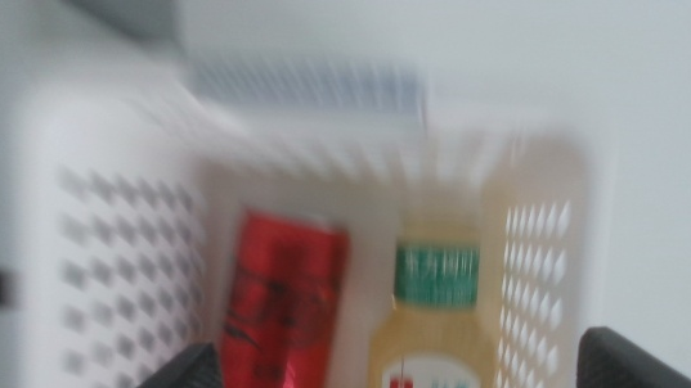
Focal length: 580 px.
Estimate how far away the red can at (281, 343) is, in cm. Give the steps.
True span: about 5.0 cm
Endpoints: (223, 333), (328, 352)
Span in pixels = sqrt((328 - 223)^2 + (352 - 333)^2) = 107 px
Distance = focal length * true span / span in pixels = 580 * 5.0 / 107 = 27.1 cm
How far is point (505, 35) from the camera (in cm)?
32.0
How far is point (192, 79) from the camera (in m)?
0.18
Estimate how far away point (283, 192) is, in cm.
29.9
